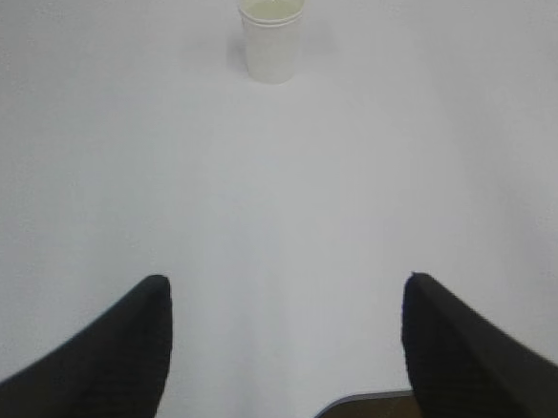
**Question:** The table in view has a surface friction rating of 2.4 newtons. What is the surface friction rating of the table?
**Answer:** 2.4 newtons

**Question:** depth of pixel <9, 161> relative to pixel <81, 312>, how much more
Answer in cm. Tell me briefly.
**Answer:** Roughly 8.3 cm farther from the camera.

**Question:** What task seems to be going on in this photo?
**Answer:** The gripper seems to be approaching a small cup-like object on a table, perhaps to pick it up.

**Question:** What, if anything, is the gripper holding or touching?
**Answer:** The gripper is not holding or touching anything.

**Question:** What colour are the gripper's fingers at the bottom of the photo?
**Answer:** The gripper's fingers are black.

